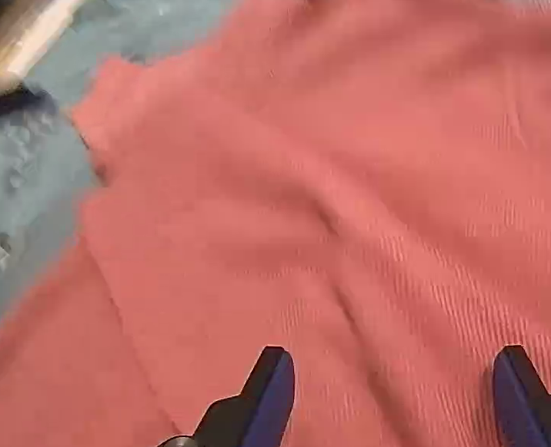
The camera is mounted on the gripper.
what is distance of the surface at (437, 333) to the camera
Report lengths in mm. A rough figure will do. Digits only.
110
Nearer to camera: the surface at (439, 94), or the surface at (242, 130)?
surface at (439, 94)
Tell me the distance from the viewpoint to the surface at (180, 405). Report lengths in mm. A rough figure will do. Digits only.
137
